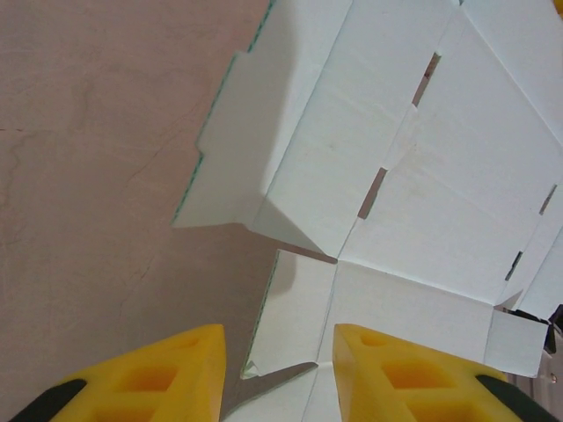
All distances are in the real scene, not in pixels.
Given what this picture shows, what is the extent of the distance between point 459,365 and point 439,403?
0.042 feet

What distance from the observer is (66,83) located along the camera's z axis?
22.8 centimetres

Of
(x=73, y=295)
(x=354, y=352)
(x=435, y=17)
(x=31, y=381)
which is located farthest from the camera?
(x=73, y=295)

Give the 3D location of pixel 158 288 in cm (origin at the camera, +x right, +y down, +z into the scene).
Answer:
(-7.0, 4.5, 20.4)

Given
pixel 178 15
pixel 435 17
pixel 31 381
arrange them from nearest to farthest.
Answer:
pixel 435 17, pixel 31 381, pixel 178 15

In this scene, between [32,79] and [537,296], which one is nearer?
[32,79]

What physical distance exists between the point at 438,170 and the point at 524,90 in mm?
62

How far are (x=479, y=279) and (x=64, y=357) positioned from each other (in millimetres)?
224

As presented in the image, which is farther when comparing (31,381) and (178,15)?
(178,15)

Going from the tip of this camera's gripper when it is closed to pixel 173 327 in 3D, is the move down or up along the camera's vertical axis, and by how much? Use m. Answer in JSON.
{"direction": "down", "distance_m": 0.032}

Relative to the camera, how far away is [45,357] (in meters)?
0.162

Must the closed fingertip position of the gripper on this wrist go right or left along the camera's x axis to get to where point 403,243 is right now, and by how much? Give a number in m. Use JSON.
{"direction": "right", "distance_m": 0.056}

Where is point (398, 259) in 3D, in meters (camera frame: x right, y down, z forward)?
(0.055, 0.022, 0.156)

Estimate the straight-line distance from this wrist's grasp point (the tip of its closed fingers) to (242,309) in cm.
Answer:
14.0

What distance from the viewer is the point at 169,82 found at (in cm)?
27.9

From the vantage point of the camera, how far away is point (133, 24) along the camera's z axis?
0.285 metres

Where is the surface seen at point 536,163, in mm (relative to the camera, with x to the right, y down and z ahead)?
(144, -27, 189)

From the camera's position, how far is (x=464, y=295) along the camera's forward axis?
7.59 inches

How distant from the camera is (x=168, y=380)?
70 millimetres

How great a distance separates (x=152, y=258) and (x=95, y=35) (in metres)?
0.179

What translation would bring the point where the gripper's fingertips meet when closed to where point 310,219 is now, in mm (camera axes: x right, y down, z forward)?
(11, -33, 27)

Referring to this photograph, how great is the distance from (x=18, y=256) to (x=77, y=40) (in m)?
0.166

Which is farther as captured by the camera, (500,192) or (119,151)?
(119,151)

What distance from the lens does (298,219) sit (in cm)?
11.7

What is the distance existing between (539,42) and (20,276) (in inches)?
10.63

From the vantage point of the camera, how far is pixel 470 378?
0.204 ft

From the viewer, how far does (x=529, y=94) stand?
0.543 feet
